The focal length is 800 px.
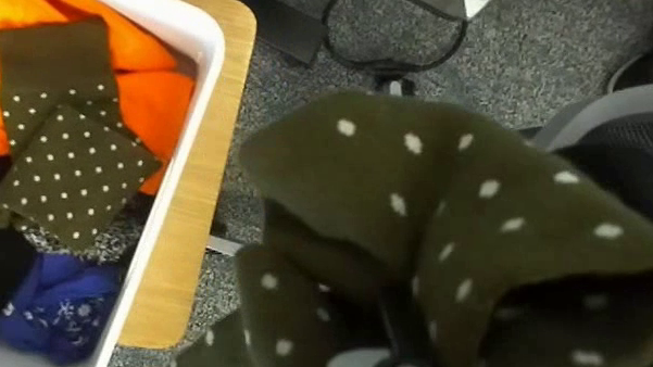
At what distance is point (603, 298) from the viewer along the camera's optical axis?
12.8 cm

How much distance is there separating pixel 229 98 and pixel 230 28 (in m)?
0.060

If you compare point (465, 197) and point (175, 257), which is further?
point (175, 257)

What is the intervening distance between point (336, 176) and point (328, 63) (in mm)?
1305

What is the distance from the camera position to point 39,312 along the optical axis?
23.48 inches

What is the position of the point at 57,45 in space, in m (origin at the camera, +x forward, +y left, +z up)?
(0.594, 0.203, 0.104)

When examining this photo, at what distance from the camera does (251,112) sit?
1.411m

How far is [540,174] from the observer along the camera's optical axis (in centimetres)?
13.8

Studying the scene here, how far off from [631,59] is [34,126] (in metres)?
1.260

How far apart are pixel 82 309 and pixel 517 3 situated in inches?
43.97

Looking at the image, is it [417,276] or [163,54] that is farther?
[163,54]

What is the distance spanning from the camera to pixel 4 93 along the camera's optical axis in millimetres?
583

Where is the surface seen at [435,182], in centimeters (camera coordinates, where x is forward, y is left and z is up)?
(15.3, -2.0, 0.0)

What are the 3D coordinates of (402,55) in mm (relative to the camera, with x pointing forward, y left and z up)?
(1462, -135, 229)

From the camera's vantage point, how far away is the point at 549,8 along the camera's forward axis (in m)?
1.500

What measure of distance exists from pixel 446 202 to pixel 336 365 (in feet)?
0.119

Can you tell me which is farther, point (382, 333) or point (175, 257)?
point (175, 257)

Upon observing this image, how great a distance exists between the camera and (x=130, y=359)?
1351 millimetres

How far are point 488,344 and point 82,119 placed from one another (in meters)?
0.494

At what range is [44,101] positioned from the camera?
58.2 centimetres

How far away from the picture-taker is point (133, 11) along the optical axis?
0.580 m
